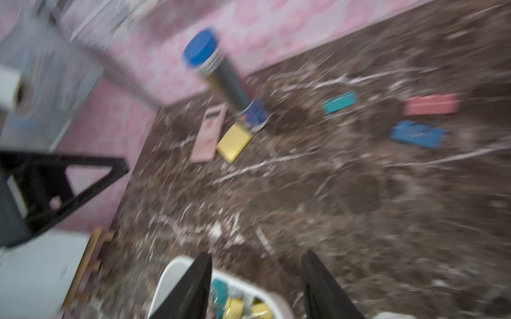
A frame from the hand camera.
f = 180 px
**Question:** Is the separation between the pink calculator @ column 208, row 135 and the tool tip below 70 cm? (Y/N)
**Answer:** Y.

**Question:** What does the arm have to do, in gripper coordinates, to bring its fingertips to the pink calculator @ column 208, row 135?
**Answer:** Left by 12.9 cm; down by 7.8 cm; forward by 41.0 cm.

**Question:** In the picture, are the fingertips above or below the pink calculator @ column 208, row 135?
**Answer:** Below.

